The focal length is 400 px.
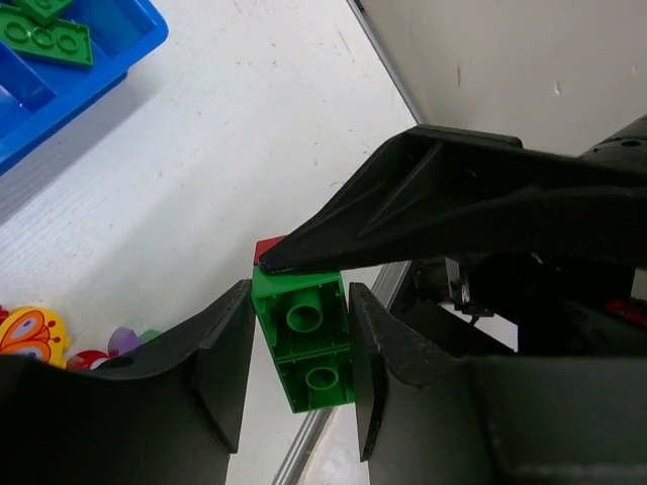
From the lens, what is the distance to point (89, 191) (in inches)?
12.70

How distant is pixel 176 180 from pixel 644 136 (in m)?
0.341

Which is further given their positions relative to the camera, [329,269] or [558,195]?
[329,269]

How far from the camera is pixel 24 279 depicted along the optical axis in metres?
0.289

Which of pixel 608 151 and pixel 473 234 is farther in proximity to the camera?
pixel 608 151

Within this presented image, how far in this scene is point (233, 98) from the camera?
0.423m

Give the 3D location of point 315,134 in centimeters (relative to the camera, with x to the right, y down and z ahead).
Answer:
(0.0, -14.1, 50.1)

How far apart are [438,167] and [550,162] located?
0.040 m

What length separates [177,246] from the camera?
36.9cm

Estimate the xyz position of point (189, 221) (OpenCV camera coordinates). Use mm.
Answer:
(-121, -24, 380)

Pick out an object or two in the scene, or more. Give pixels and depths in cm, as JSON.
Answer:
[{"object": "metal rail", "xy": [303, 455], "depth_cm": 45.2}]

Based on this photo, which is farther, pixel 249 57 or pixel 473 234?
pixel 249 57

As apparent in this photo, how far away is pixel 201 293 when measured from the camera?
1.256ft

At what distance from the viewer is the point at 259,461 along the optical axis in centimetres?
41.2

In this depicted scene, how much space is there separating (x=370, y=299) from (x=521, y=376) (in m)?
0.088

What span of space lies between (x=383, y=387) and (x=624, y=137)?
174 mm

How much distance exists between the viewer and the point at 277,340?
0.490ft

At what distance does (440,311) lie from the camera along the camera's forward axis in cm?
20.5
